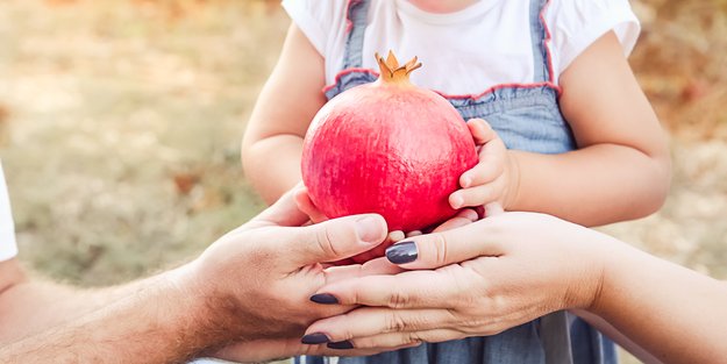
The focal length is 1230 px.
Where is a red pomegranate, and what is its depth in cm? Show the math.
Location: (386, 152)
Edges: (305, 183), (465, 125)
Size in pixels = sqrt((465 - 305)^2 + (183 - 125)^2) = 170 px
Real size: about 9.8 cm
Distance = focal length * real size / size in pixels = 1230 * 9.8 / 170 = 70.9 cm
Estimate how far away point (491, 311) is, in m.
0.744
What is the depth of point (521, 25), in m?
0.863
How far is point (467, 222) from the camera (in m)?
0.738
